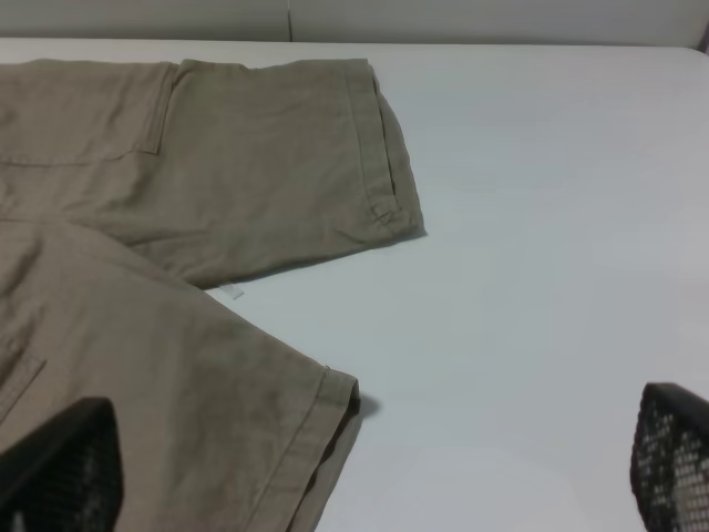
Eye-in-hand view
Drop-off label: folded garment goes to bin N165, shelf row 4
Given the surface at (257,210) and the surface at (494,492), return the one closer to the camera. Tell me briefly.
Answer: The surface at (494,492) is closest.
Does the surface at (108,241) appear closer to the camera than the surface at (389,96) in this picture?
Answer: Yes.
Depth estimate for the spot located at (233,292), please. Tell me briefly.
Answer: Roughly 47.3 cm.
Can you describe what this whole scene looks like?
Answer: A brownish-olive garment, which looks like a pair of shorts or trousers, lies on a plain white surface at the left side of the view. The right side of the surface is empty, and a grey panel runs along the back. Dark, textured gripper fingers show at the lower left and lower right edges.
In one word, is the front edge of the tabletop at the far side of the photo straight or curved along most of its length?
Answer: Straight
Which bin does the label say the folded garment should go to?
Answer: The label says it should go to bin N165.
